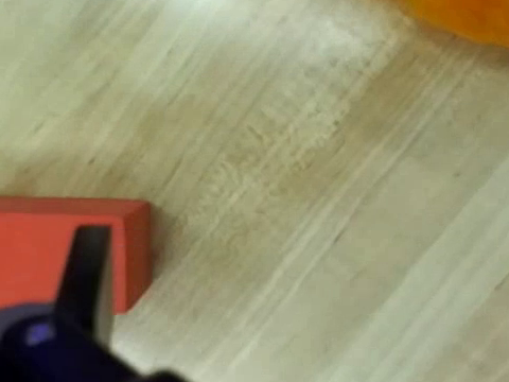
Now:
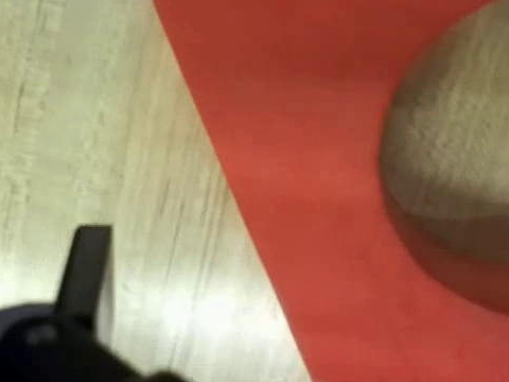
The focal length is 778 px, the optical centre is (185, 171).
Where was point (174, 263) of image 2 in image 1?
out of view
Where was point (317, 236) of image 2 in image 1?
out of view
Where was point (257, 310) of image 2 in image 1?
out of view
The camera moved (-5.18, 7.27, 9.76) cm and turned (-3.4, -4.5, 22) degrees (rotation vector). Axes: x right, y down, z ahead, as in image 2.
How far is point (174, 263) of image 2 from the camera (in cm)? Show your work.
In image 1: out of view, so can't triangulate
Depth ≈ 24.2 cm
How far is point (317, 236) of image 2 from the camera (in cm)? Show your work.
In image 1: out of view, so can't triangulate
Depth ≈ 19.2 cm
